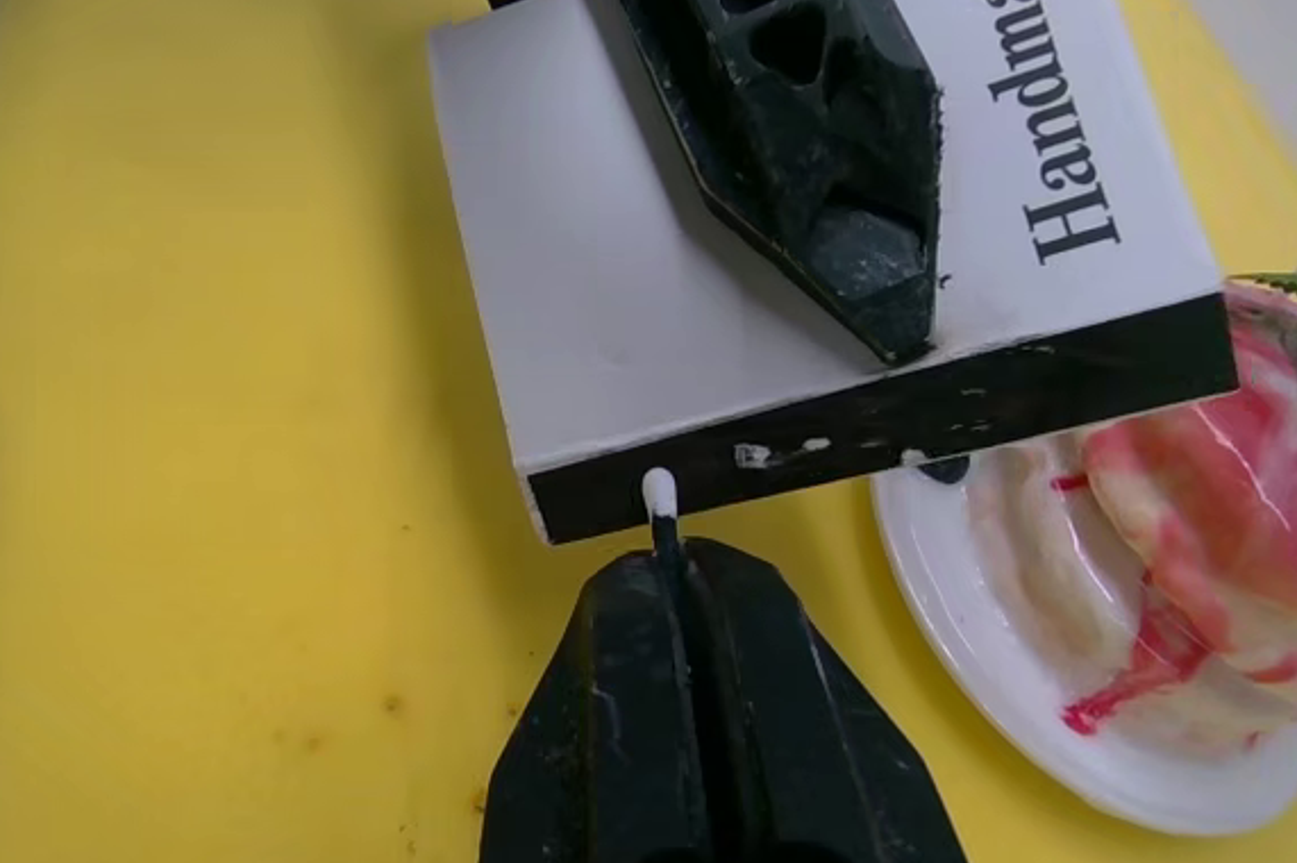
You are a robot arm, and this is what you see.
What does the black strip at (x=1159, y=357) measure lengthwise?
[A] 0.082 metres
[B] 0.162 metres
[A] 0.082 metres
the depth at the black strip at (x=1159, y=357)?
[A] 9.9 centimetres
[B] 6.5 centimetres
[A] 9.9 centimetres
